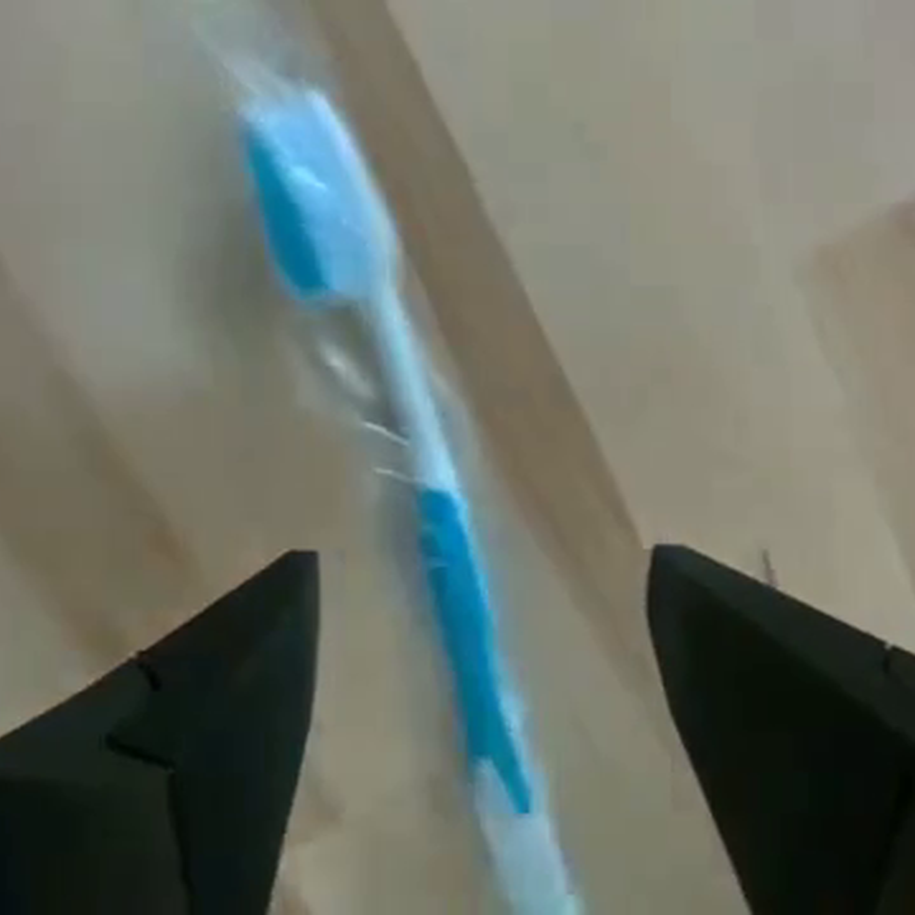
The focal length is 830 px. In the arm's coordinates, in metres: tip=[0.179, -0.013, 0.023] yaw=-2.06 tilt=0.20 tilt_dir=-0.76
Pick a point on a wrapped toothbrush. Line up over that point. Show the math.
Wrapped toothbrush: pixel (405, 509)
Where the gripper would land: (472, 520)
Offset right in the image ≈ -0.012 m
Offset up in the image ≈ 0.003 m
Image right, in the arm's axes = (cos(yaw), sin(yaw)) = (cos(-2.06), sin(-2.06)) = (-0.470, -0.883)
Image up, in the arm's axes = (-sin(yaw), cos(yaw)) = (0.883, -0.470)
Move = offset right * image right + offset up * image up = -0.012 * (-0.470, -0.883) + 0.003 * (0.883, -0.470) = (0.008, 0.009) m
New position = tip + move = (0.179, -0.013) + (0.008, 0.009) = (0.187, -0.004) m
Length of the move = sqrt(0.008^2 + 0.009^2) = 0.012 m
Lined up before the move (within 0.02 m)? 0.012 < 0.02, so yes
